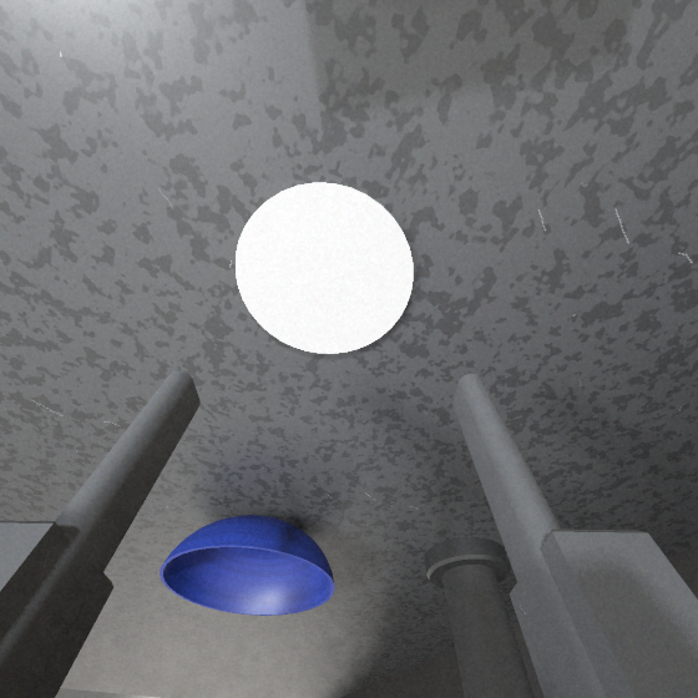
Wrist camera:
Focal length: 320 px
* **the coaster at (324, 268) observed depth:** 17.0 cm.
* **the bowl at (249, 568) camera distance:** 36.3 cm.
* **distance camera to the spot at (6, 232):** 16.5 cm.
